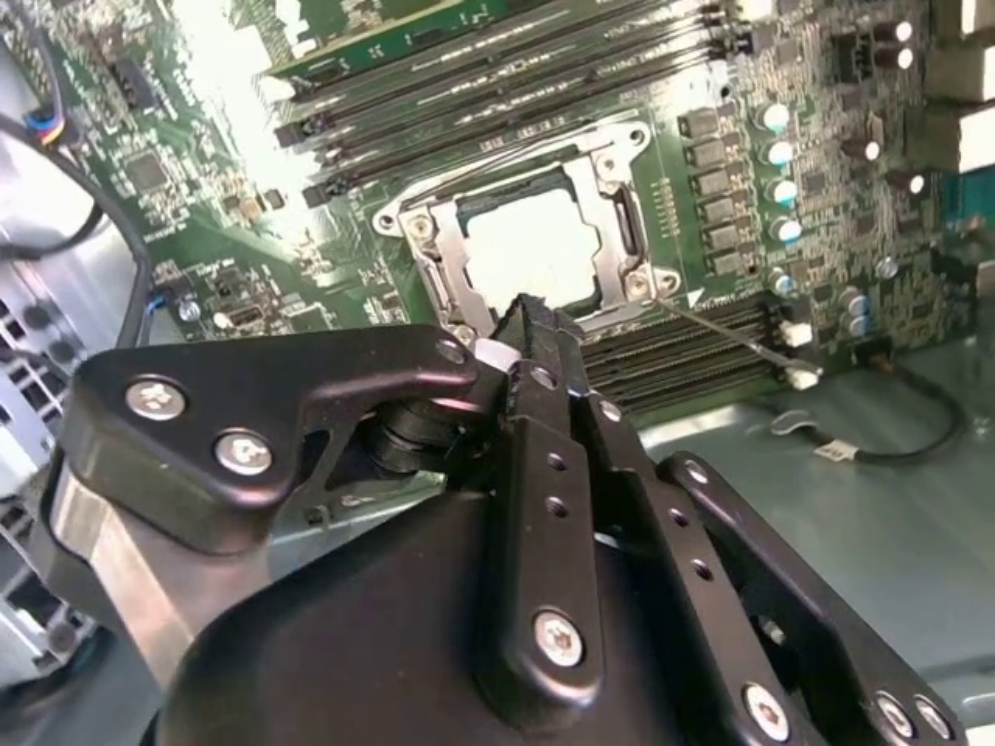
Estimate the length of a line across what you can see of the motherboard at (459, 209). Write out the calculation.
True span ≈ 30.5 cm
Edges: (128, 209), (970, 209)
Span in pixels = 970 − 128 = 842 px
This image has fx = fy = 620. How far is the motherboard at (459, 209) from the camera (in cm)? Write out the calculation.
Depth = focal length × true span / span in pixels = 620 × 30.5 / 842 = 22.5 cm
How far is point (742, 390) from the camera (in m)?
0.261
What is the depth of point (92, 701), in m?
0.239
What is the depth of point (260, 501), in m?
0.066
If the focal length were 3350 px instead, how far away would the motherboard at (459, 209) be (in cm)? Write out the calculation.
Depth = focal length × true span / span in pixels = 3350 × 30.5 / 842 = 121.3 cm
